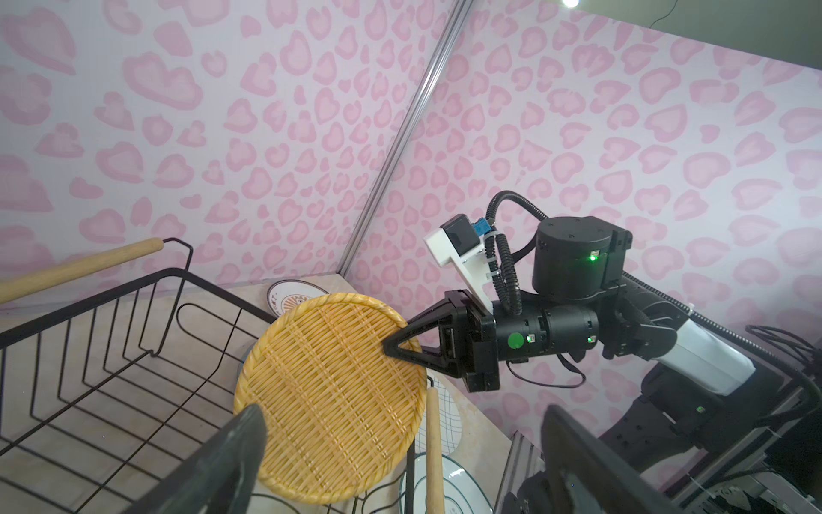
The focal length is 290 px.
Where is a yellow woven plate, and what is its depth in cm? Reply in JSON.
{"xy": [341, 398], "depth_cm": 28.3}
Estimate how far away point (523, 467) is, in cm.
68.1
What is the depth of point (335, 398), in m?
0.281
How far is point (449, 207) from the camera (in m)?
0.881
